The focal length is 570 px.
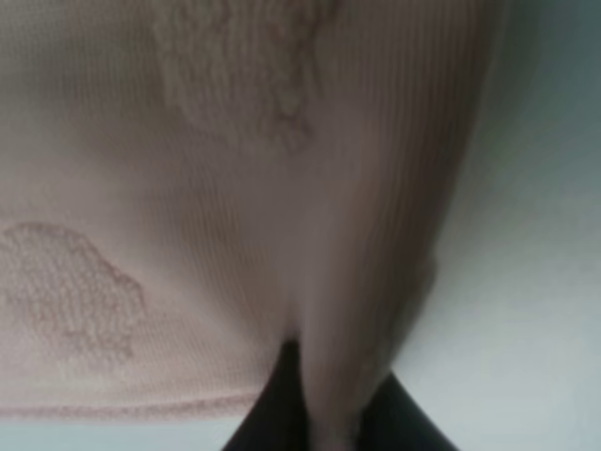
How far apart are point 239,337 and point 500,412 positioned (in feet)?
0.178

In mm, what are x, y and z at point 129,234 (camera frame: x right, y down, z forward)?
(-31, 2, 106)

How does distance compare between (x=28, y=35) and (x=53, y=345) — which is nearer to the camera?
(x=28, y=35)

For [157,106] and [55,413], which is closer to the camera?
[157,106]

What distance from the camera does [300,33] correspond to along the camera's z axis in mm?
86

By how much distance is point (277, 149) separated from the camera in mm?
95

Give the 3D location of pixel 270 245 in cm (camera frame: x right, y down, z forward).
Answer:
(-0.5, 0.4, 10.5)

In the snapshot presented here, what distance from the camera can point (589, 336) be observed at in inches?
4.09

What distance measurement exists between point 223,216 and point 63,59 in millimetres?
36

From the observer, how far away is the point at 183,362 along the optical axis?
0.389 ft

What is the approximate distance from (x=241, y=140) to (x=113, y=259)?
36 millimetres

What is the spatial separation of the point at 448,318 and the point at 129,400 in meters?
0.069

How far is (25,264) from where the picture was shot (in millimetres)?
109

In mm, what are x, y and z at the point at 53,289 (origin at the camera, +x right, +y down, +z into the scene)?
(-48, 13, 111)

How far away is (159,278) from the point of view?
109 millimetres

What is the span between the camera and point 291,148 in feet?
0.310

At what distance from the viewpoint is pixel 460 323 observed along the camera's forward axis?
0.107m

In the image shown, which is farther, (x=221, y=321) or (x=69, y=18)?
(x=221, y=321)

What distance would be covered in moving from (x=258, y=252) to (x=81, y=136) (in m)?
0.036

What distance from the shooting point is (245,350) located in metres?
0.116

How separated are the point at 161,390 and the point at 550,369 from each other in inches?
3.07
